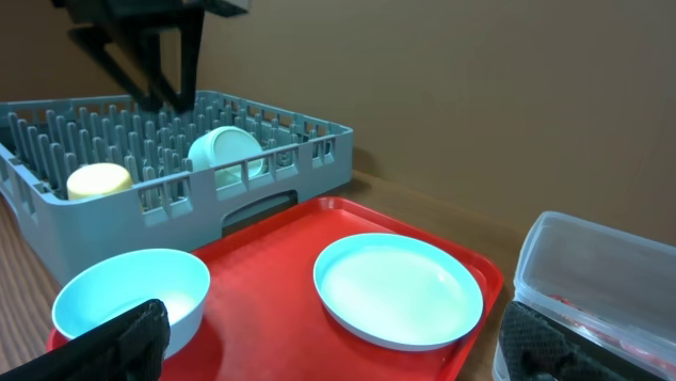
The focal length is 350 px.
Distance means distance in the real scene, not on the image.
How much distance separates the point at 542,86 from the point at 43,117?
33.52 inches

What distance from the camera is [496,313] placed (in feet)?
1.231

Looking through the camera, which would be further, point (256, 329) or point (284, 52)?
point (284, 52)

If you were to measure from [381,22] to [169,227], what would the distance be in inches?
19.67

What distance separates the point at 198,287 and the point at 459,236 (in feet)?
1.234

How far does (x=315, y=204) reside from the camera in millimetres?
554

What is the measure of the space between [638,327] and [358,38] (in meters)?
0.594

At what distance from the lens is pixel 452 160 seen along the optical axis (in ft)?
2.034

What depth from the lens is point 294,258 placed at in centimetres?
43.2

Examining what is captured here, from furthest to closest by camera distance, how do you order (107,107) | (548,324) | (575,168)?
1. (107,107)
2. (575,168)
3. (548,324)

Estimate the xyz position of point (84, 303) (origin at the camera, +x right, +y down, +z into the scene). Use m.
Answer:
(-0.221, 0.098, 0.296)

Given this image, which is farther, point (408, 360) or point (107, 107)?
point (107, 107)

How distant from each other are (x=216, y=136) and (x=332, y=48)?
339mm

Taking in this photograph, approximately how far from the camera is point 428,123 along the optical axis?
628mm

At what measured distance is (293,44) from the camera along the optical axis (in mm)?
759

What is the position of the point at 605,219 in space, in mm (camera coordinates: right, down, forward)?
(393, 42, 507)

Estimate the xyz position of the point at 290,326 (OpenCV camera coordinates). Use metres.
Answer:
(-0.046, 0.131, 0.333)

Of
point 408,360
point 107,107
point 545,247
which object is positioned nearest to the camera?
point 408,360

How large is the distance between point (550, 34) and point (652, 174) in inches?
9.18

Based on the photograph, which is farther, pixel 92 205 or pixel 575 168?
pixel 575 168

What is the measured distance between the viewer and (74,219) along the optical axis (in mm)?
318

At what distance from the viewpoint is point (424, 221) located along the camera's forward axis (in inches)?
22.09

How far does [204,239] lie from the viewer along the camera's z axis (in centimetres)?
43.8
